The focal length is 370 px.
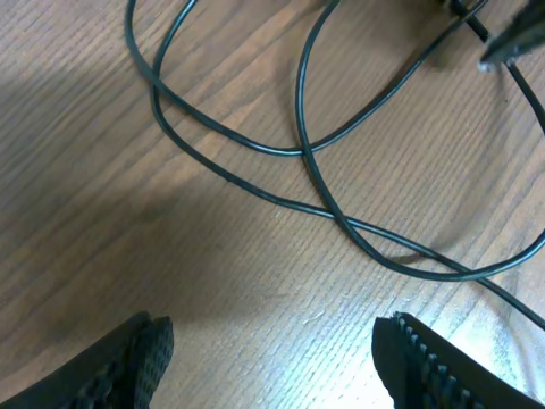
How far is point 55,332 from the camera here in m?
0.200

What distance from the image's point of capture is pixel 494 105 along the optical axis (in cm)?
24.0

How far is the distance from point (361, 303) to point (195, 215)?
10.8 centimetres

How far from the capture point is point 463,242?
8.65 inches

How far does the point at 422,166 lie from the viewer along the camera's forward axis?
22.9 cm

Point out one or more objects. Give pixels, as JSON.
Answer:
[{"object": "crossing cables", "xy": [305, 150]}]

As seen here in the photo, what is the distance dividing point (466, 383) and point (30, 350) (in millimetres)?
218

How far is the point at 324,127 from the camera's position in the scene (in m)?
0.231

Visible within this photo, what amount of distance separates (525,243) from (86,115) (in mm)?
279

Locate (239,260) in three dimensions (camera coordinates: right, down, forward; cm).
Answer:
(-1.9, 3.2, 21.2)

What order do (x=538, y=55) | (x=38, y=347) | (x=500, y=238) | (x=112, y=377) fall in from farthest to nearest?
1. (x=538, y=55)
2. (x=500, y=238)
3. (x=38, y=347)
4. (x=112, y=377)

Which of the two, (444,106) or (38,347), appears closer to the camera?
(38,347)

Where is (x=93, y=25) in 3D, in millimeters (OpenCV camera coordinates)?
(-117, -118, 241)

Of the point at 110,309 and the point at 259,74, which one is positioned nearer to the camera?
the point at 110,309

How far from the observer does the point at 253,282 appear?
21.0cm

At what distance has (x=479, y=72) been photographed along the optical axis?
0.801 feet

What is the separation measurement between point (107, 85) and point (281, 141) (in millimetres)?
115

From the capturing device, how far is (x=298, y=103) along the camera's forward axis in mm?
228
